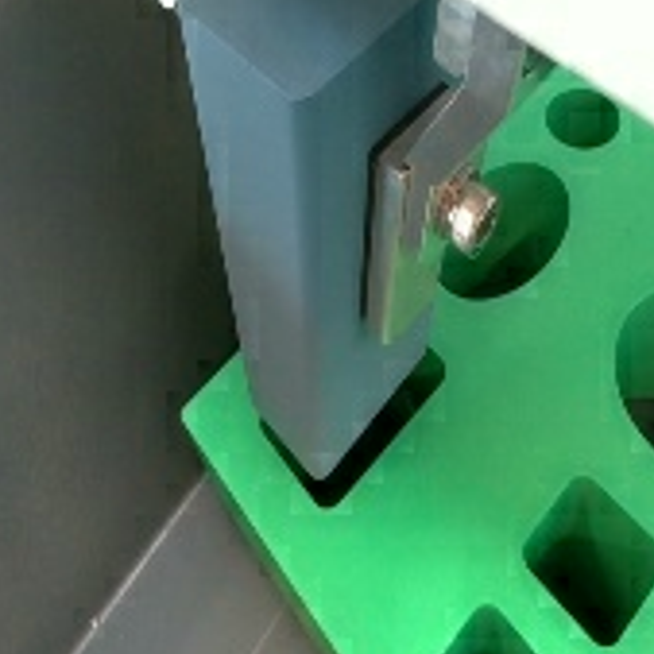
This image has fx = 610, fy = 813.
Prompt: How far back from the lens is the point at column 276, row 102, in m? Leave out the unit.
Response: 0.101

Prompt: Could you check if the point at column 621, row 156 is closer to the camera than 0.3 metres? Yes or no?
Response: yes

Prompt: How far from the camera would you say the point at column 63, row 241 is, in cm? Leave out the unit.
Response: 18.6

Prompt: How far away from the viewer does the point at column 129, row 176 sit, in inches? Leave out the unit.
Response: 7.8

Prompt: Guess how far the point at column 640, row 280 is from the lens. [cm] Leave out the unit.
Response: 19.4

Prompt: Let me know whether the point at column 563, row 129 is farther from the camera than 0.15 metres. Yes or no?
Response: yes

